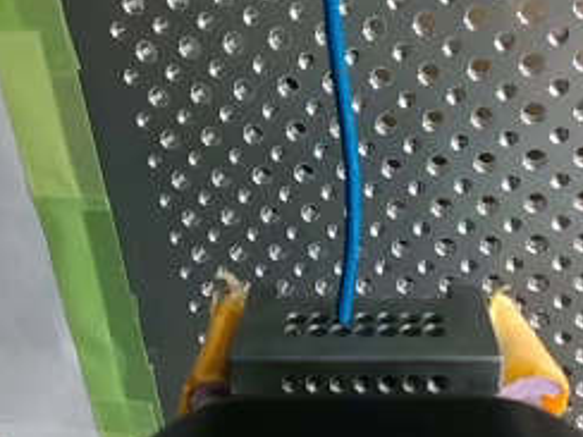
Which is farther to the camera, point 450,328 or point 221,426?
point 450,328

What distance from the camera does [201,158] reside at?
0.333 metres

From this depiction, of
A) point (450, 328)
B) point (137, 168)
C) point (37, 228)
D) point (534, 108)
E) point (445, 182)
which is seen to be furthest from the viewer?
point (37, 228)

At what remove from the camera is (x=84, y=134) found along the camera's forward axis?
0.343 m

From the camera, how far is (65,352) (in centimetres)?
41.4

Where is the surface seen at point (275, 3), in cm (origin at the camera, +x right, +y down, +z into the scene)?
(-0.6, -8.6, 29.1)

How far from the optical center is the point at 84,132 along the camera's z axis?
1.123 feet

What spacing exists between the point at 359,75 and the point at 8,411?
309 millimetres

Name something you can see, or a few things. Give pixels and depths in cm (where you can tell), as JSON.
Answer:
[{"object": "connector", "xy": [364, 361], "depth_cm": 10.3}, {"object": "blue cable", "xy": [350, 158]}]

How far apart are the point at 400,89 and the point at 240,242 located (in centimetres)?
10.9

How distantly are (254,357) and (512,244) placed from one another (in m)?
0.231

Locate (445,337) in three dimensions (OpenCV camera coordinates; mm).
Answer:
(23, 18, 106)

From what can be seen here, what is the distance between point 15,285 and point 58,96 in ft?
0.392

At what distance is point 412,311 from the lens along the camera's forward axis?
11.3cm

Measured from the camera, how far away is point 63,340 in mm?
410

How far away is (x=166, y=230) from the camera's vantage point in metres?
0.356

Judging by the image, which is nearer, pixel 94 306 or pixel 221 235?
pixel 221 235

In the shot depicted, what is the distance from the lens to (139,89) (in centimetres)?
32.5
